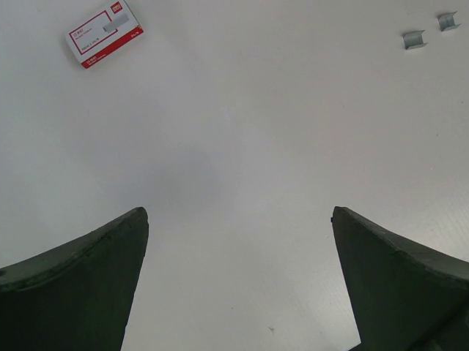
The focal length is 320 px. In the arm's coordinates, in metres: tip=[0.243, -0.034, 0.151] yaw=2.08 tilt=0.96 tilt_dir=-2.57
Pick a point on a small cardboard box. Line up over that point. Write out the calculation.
Small cardboard box: at (108, 28)
Where the gripper would land: (257, 208)
Offset right in the image ≈ -0.140 m
Offset up in the image ≈ 0.173 m
Image right, in the arm's axes = (cos(yaw), sin(yaw)) = (cos(2.08), sin(2.08)) = (-0.487, 0.873)
Image up, in the arm's axes = (-sin(yaw), cos(yaw)) = (-0.873, -0.487)
Move = offset right × image right + offset up × image up = -0.140 × (-0.487, 0.873) + 0.173 × (-0.873, -0.487) = (-0.083, -0.206) m
Target = tip + move = (0.243, -0.034) + (-0.083, -0.206) = (0.160, -0.240) m
Length of the move = √((-0.083)² + (-0.206)²) = 0.222 m
Lined up to begin with (within 0.02 m)? 0.222 ≥ 0.02, so no
